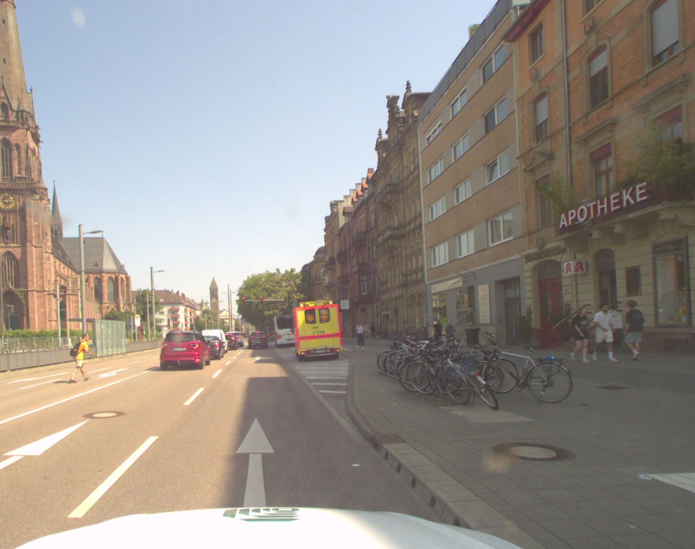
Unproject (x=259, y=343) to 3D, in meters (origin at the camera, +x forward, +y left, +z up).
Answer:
(41.91, 8.25, -6.27)

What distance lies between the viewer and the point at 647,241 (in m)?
18.2

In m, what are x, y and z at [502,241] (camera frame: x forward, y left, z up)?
(27.70, -7.94, 1.58)

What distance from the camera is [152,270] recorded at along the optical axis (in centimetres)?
4769

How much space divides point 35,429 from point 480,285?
2644 cm

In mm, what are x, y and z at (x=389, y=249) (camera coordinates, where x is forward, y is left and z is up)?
(45939, -3454, 2104)

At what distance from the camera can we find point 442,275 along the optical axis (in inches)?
1391

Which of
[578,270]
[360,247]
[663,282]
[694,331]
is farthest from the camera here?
[360,247]

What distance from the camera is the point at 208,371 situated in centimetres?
1724

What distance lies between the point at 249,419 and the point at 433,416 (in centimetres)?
305

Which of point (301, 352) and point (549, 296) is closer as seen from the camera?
point (301, 352)

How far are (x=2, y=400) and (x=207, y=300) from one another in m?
49.1

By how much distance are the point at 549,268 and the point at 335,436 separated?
63.9 feet

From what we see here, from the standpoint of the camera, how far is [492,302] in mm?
28415

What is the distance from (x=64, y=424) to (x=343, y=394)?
611 centimetres

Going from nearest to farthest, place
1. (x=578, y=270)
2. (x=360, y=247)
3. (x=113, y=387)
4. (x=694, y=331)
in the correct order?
1. (x=113, y=387)
2. (x=694, y=331)
3. (x=578, y=270)
4. (x=360, y=247)

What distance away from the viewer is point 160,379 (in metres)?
14.4

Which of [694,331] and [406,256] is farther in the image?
[406,256]

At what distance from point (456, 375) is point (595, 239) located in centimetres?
1450

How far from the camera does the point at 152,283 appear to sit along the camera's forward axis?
47.6m

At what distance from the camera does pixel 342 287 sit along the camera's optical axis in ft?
218

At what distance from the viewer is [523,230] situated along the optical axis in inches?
1001

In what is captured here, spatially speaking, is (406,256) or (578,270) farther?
(406,256)
